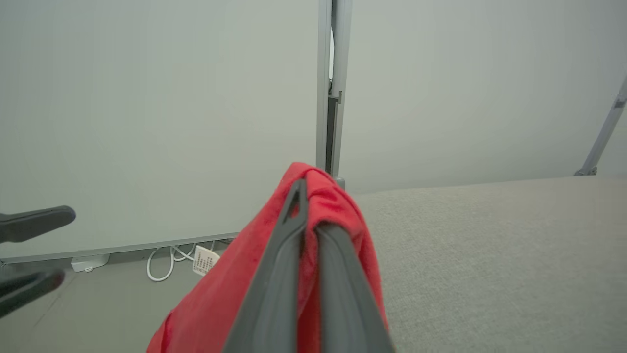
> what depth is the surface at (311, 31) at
56.8 cm
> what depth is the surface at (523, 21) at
64.8 cm
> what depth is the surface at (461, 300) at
24.1 cm
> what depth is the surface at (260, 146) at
66.5 cm
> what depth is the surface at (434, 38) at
62.7 cm
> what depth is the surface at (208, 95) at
58.1 cm
